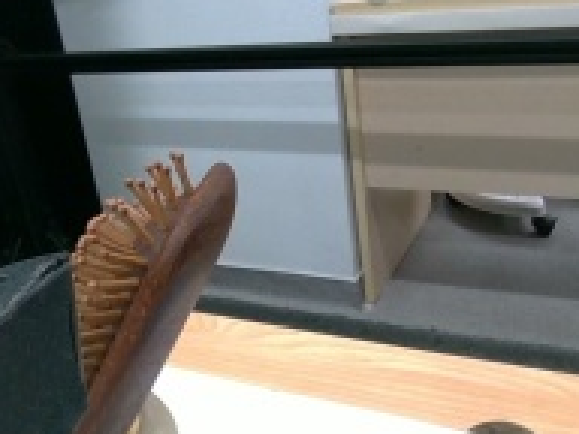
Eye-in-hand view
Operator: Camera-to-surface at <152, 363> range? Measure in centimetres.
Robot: about 21 centimetres
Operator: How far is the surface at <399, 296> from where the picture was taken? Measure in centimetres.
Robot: about 168 centimetres
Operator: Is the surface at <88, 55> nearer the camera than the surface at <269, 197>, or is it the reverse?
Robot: the surface at <88, 55>
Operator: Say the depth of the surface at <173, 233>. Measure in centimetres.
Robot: about 19 centimetres
